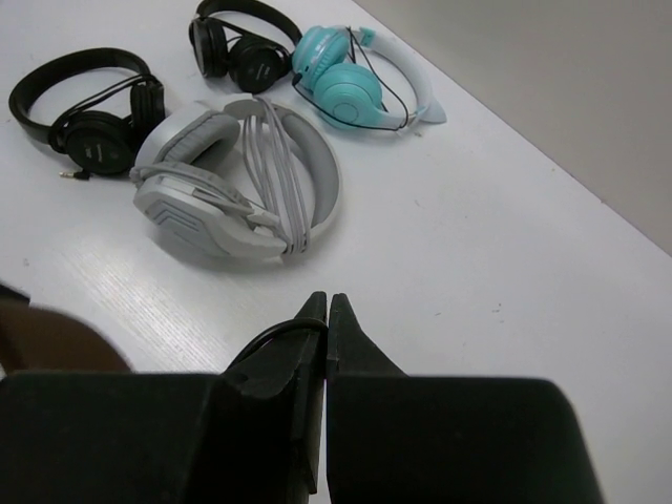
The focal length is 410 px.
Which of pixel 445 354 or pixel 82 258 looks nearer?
pixel 82 258

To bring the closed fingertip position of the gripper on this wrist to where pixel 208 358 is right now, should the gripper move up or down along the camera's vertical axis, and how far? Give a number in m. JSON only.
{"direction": "down", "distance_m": 0.089}

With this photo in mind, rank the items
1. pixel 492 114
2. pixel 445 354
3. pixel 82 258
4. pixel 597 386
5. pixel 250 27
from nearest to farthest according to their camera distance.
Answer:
pixel 82 258
pixel 445 354
pixel 597 386
pixel 250 27
pixel 492 114

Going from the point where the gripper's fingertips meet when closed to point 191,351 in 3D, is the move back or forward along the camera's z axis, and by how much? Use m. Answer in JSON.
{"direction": "forward", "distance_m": 0.256}

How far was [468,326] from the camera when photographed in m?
0.50

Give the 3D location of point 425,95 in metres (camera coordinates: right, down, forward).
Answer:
(0.119, -0.227, 0.606)

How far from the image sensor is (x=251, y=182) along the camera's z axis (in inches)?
19.58

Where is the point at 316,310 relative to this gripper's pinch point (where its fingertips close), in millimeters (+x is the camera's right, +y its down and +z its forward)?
(-3, -1, -25)

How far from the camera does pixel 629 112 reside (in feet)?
1.79

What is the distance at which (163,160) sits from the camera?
1.301 ft

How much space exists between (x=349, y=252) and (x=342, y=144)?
0.16 metres

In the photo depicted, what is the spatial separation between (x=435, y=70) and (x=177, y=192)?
1.602ft

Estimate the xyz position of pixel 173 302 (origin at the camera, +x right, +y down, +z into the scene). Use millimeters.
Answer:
(-175, 55, 419)

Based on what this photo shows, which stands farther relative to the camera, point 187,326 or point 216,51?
point 216,51

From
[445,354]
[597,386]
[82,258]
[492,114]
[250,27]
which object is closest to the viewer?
[82,258]

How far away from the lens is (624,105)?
54.2 cm

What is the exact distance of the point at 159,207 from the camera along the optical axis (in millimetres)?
374

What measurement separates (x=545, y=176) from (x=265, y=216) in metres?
0.47

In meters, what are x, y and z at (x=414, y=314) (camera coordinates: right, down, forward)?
(0.081, 0.077, 0.484)

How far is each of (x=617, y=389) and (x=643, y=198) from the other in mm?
286

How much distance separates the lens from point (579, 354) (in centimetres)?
52.3

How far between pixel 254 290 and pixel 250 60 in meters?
0.28

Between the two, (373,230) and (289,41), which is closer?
(373,230)

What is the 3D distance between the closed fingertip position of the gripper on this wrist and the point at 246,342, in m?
0.30

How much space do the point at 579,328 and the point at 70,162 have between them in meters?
0.65

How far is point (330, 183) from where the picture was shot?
0.48m

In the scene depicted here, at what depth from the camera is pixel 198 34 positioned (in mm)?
496
